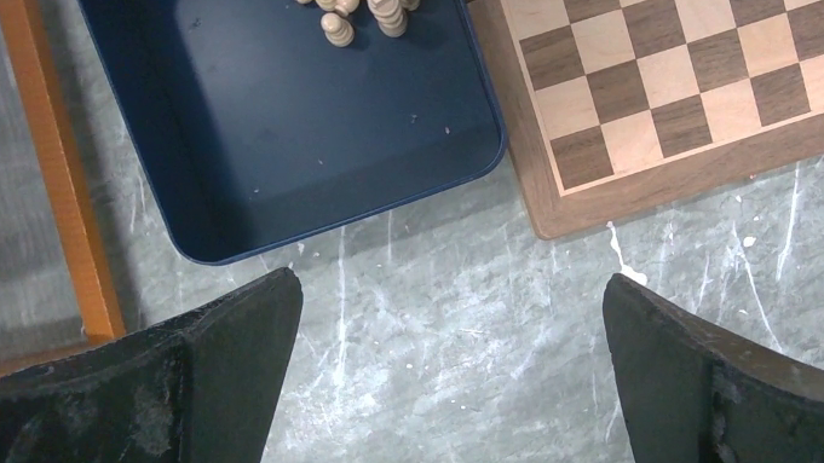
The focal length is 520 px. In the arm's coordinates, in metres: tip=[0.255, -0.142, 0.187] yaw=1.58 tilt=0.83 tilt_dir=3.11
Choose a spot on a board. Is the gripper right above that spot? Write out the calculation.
Board: at (753, 42)
Spot straight below the gripper: (450, 226)
Offset right in the picture ≈ 0.174 m
Offset up in the picture ≈ 0.110 m
Picture right, in the arm's axes = (cos(yaw), sin(yaw)) = (cos(1.58), sin(1.58)) = (-0.009, 1.000)
Picture up, in the arm's axes = (-sin(yaw), cos(yaw)) = (-1.000, -0.009)
Move = offset right × picture right + offset up × picture up = 0.174 × (-0.009, 1.000) + 0.110 × (-1.000, -0.009) = (-0.112, 0.173) m
Target = tip + move = (0.255, -0.142) + (-0.112, 0.173) = (0.143, 0.031) m
Length of the move = √((-0.112)² + 0.173²) = 0.206 m
Lined up (within 0.02 m)? 0.206 ≥ 0.02, so no
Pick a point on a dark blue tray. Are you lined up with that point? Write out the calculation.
Dark blue tray: at (297, 133)
Spot straight below the gripper: (450, 226)
Offset right in the picture ≈ -0.094 m
Offset up in the picture ≈ 0.057 m
Picture right, in the arm's axes = (cos(yaw), sin(yaw)) = (cos(1.58), sin(1.58)) = (-0.009, 1.000)
Picture up, in the arm's axes = (-sin(yaw), cos(yaw)) = (-1.000, -0.009)
Move = offset right × picture right + offset up × picture up = -0.094 × (-0.009, 1.000) + 0.057 × (-1.000, -0.009) = (-0.056, -0.095) m
Target = tip + move = (0.255, -0.142) + (-0.056, -0.095) = (0.199, -0.237) m
Length of the move = √((-0.056)² + (-0.095)²) = 0.110 m
Lined up (within 0.02 m)? 0.110 ≥ 0.02, so no
